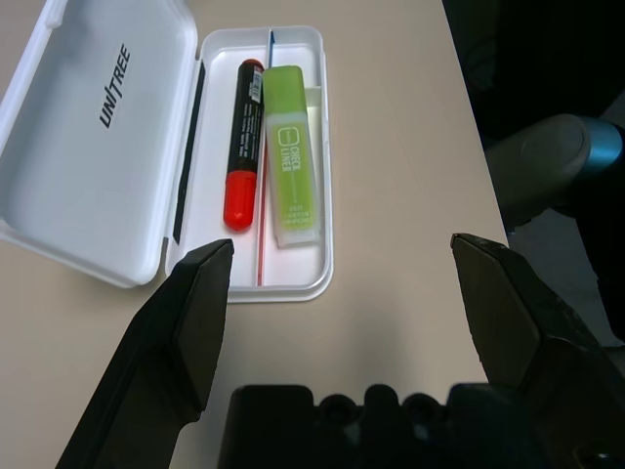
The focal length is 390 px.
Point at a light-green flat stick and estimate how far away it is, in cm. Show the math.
Pixel: (290, 156)
Endpoints: (267, 158), (310, 154)
Size in the image = sqrt((310 - 267)^2 + (158 - 154)^2) = 43 px
Real size: about 2.5 cm
Depth = focal length * real size / size in the image = 390 * 2.5 / 43 = 22.7 cm
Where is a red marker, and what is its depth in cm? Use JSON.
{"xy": [242, 147], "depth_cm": 22.9}
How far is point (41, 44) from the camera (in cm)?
15.1
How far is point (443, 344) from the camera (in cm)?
19.0
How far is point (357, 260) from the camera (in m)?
0.21
